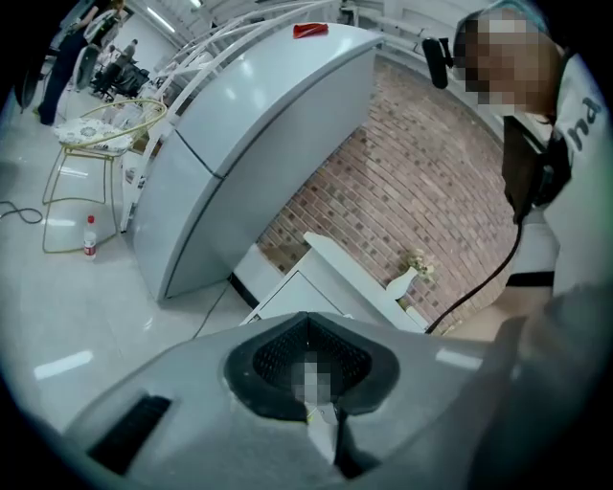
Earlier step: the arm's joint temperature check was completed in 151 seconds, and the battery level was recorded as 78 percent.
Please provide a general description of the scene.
The photograph is a wide-angle, tilted view of an indoor space with a glossy pale floor and several furnishings. A person stands close to the camera on the right, while other people and seating appear in the background at the upper left. Part of a grey device occupies the bottom of the view.

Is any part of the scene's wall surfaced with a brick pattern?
Yes, a brick-patterned surface is visible in the scene.

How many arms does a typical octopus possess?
A typical octopus possesses eight arms.

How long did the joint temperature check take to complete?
The joint temperature check took 151 seconds to complete.

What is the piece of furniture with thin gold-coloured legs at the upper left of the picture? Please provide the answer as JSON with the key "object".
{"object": "chair"}

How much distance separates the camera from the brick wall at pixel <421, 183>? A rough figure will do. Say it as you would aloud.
Thirty inches

